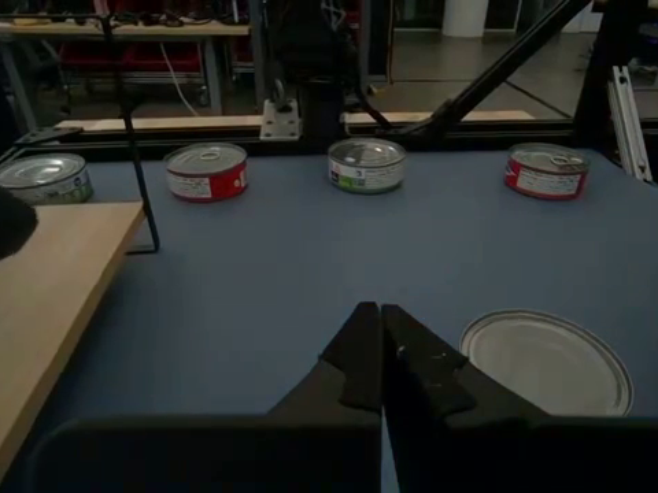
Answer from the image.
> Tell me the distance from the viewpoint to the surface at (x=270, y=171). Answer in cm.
52.0
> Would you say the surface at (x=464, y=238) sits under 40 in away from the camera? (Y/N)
Y
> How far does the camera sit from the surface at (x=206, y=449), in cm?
3.6
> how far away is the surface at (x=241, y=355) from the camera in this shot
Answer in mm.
281
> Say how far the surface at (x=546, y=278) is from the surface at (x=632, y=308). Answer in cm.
6.2
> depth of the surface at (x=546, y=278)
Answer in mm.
346
